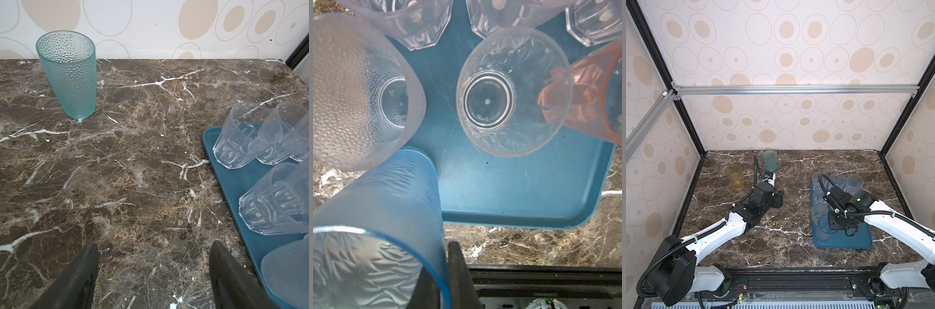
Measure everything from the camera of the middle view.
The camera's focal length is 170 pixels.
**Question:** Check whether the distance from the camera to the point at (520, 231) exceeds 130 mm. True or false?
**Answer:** true

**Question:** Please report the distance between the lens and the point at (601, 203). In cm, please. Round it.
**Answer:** Estimated at 25 cm.

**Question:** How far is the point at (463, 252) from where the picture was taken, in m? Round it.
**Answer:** The point at (463, 252) sits about 0.24 m away.

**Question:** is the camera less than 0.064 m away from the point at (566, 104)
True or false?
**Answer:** false

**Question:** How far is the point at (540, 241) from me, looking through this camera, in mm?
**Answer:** 253 mm or so.

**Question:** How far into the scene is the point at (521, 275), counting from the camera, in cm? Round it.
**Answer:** The point at (521, 275) sits about 26 cm away.

